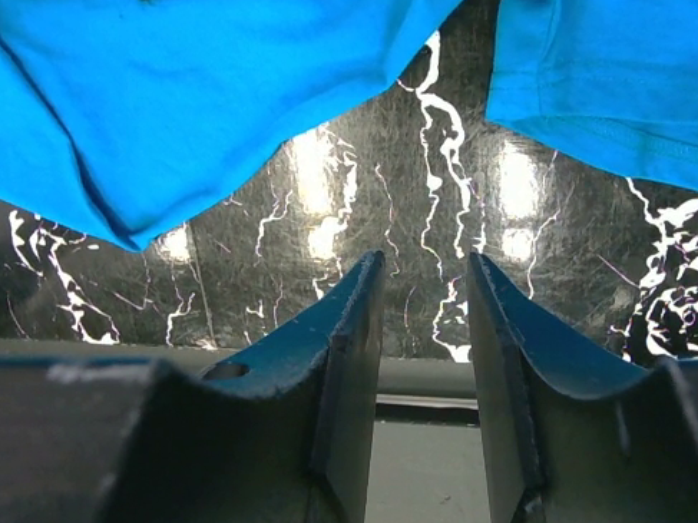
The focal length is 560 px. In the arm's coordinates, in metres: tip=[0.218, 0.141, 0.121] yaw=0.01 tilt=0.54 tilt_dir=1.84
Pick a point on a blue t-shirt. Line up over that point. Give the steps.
Blue t-shirt: at (187, 5)
Spot straight below the gripper: (463, 152)
Offset right in the image ≈ -0.117 m
Offset up in the image ≈ 0.064 m
Image right, in the arm's axes = (cos(yaw), sin(yaw)) = (cos(0.01), sin(0.01)) = (1.000, 0.010)
Image up, in the arm's axes = (-sin(yaw), cos(yaw)) = (-0.010, 1.000)
Move = offset right × image right + offset up × image up = -0.117 × (1.000, 0.010) + 0.064 × (-0.010, 1.000) = (-0.118, 0.063) m
Goal = tip + move = (0.218, 0.141) + (-0.118, 0.063) = (0.100, 0.204) m
Length of the move = √((-0.118)² + 0.063²) = 0.134 m
Lined up already (within 0.02 m)? 0.134 ≥ 0.02, so no
